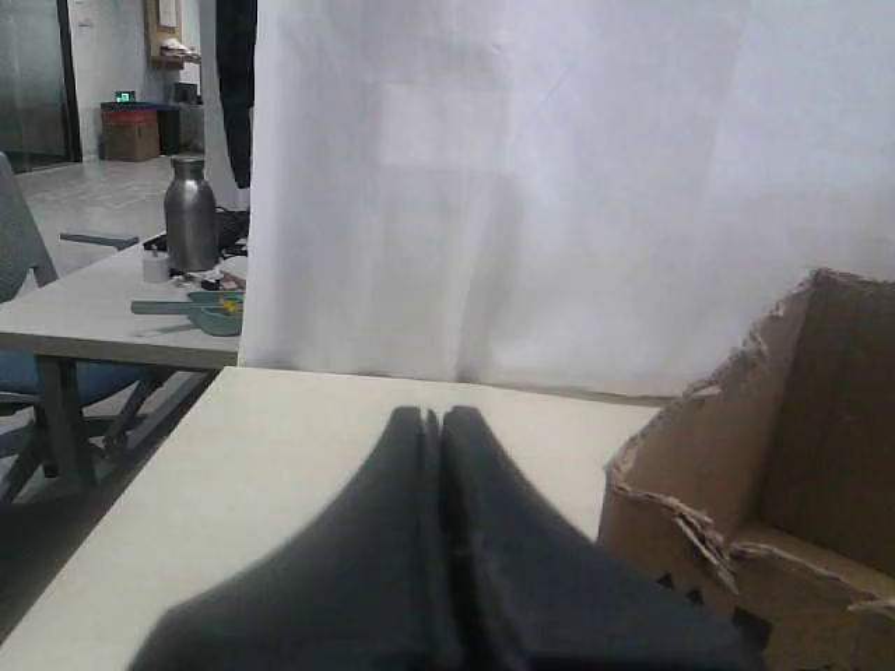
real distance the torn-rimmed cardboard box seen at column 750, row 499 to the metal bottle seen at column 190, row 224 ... 35 inches
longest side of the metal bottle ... 7 inches
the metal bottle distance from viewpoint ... 42 inches
